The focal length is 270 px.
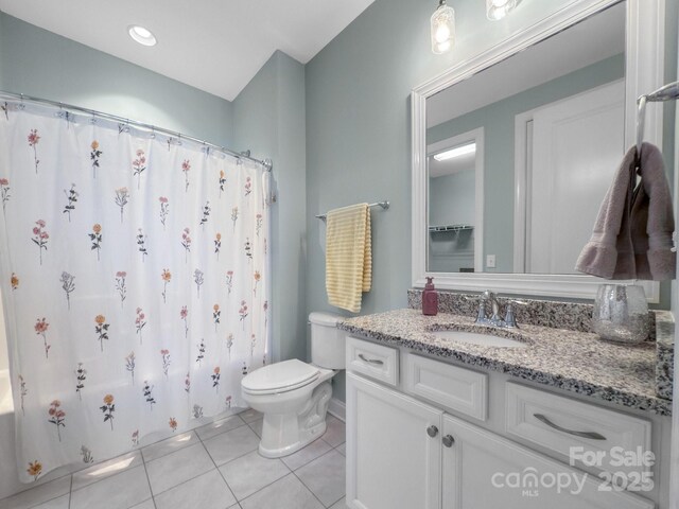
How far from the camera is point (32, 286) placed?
125cm

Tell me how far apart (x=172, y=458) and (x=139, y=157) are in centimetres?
171

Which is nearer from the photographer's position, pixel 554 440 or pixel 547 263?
pixel 554 440

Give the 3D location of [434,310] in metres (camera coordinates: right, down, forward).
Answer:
(0.44, 0.26, 1.24)

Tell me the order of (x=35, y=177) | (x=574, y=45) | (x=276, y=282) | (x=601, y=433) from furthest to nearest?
(x=276, y=282), (x=35, y=177), (x=574, y=45), (x=601, y=433)

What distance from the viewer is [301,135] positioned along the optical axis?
2172mm

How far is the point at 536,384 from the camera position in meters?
0.64

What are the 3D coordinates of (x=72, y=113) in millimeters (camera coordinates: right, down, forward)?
(-1323, -697, 1342)

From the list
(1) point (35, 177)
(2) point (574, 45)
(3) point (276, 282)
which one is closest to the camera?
(2) point (574, 45)

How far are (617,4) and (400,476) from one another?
174 cm

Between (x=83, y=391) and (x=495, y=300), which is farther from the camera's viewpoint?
(x=83, y=391)

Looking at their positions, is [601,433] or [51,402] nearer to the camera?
[601,433]

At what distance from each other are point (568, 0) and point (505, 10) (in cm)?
20

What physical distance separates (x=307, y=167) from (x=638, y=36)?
1.79 m

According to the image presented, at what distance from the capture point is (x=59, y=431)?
1319 mm

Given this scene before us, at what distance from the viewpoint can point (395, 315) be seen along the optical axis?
1263mm

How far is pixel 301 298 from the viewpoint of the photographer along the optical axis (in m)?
2.15

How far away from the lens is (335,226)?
1791 mm

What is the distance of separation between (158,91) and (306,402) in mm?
2665

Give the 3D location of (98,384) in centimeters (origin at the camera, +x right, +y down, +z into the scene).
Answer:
(-125, 67, 140)

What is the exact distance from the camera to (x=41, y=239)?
4.17 feet

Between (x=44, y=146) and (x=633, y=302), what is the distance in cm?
240

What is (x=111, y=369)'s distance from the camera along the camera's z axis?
1.44m
